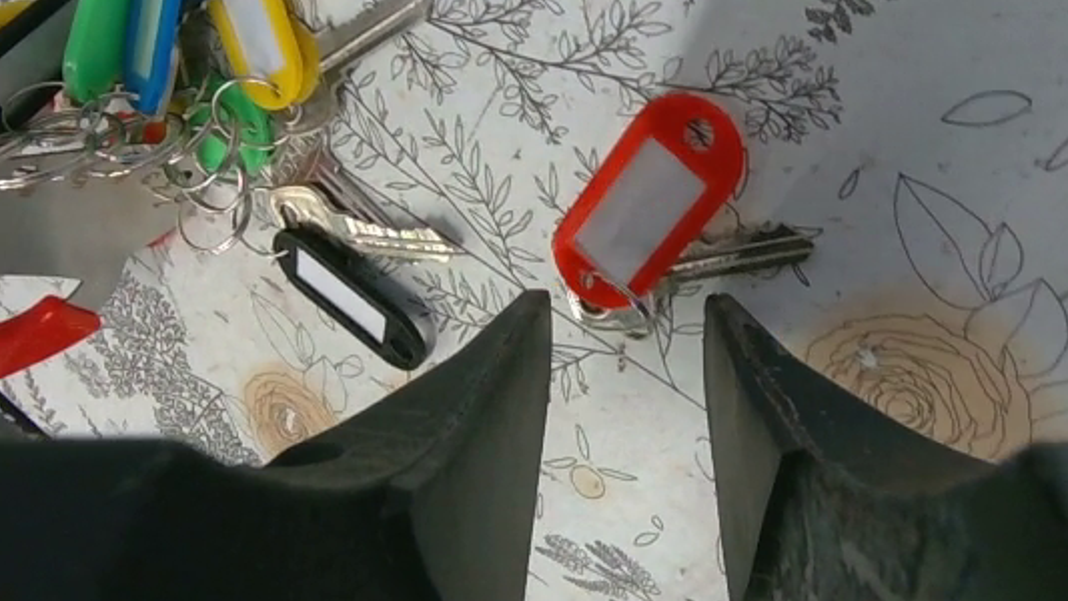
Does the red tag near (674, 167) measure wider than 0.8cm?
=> yes
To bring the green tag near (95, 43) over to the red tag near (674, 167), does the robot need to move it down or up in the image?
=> down
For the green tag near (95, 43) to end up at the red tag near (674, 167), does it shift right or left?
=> right
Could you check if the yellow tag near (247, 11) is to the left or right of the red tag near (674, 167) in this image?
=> left
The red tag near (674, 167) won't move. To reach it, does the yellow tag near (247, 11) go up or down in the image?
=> down
